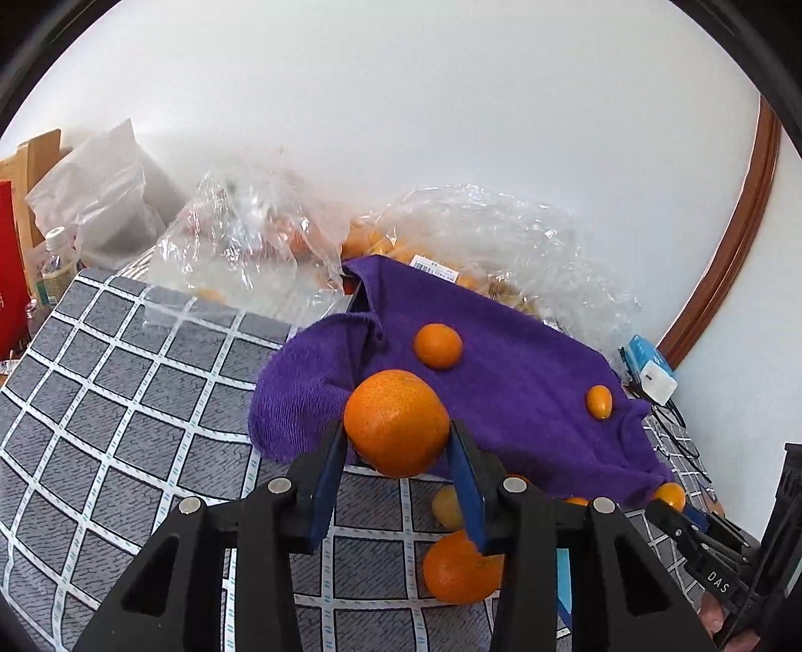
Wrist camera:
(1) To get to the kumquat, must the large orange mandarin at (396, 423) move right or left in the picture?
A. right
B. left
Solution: A
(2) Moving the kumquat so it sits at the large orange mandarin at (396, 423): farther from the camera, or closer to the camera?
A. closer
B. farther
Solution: A
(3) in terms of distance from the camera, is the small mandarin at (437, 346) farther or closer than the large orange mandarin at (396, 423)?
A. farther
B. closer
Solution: A
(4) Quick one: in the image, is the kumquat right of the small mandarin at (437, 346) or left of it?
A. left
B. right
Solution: B
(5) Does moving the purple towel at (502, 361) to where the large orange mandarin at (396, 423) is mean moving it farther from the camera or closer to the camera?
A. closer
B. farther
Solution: A
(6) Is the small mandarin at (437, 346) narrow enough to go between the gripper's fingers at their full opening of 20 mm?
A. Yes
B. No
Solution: B
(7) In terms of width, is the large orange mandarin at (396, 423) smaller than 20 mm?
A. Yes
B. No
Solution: B
